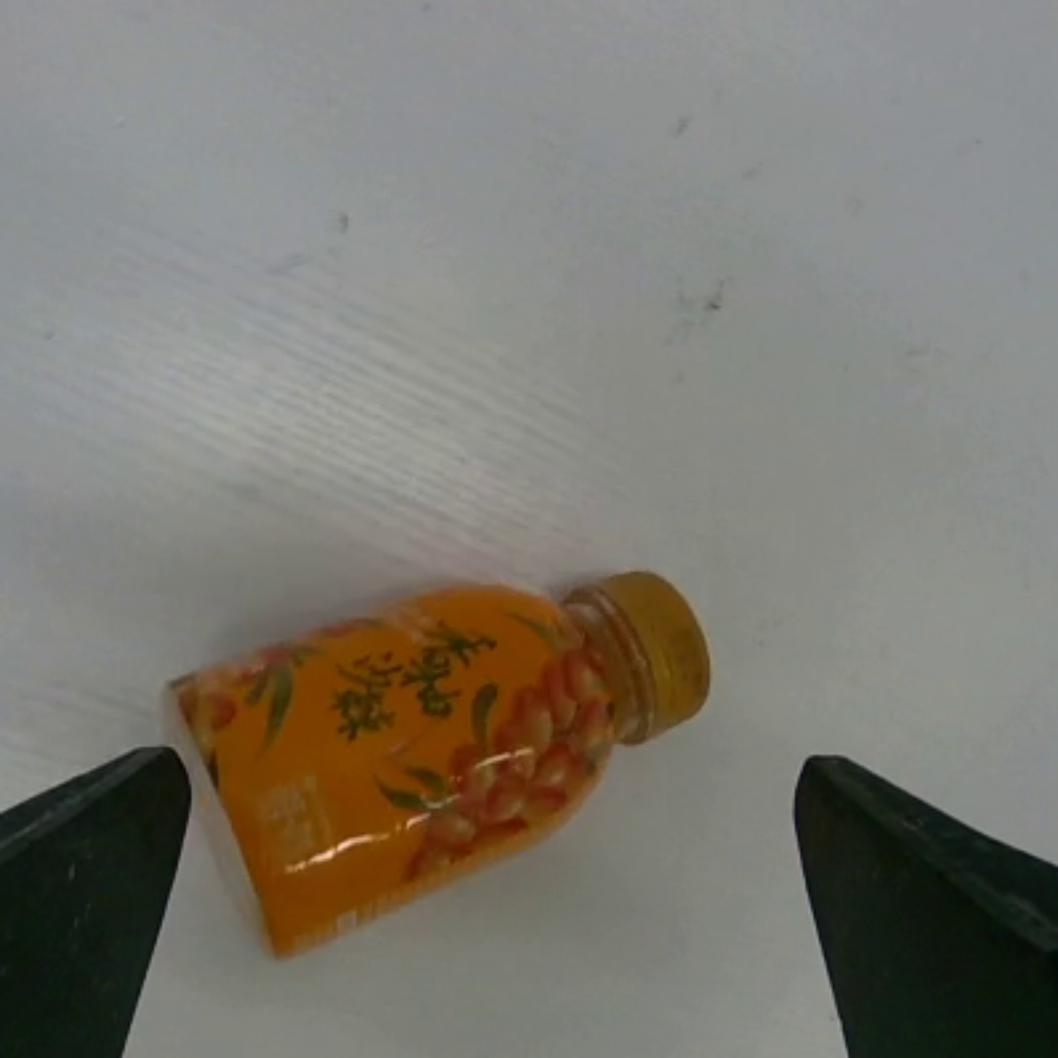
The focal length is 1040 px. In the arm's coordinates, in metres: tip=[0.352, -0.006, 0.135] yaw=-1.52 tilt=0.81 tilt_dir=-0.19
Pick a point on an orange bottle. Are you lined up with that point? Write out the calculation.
Orange bottle: pixel (429, 758)
Where the gripper would land if lowered straight down: (433, 715)
Offset right in the image: about -0.001 m
Offset up in the image: about -0.008 m
Image right, in the arm's axes = (cos(yaw), sin(yaw)) = (cos(-1.52), sin(-1.52)) = (0.051, -0.999)
Image up, in the arm's axes = (-sin(yaw), cos(yaw)) = (0.999, 0.051)
Move = offset right * image right + offset up * image up = -0.001 * (0.051, -0.999) + (-0.008) * (0.999, 0.051) = (-0.008, 0.001) m
Goal = tip + move = (0.352, -0.006) + (-0.008, 0.001) = (0.344, -0.005) m
Distance to move = sqrt((-0.008)^2 + 0.001^2) = 0.008 m
Lined up (within 0.02 m)? 0.008 < 0.02, so yes
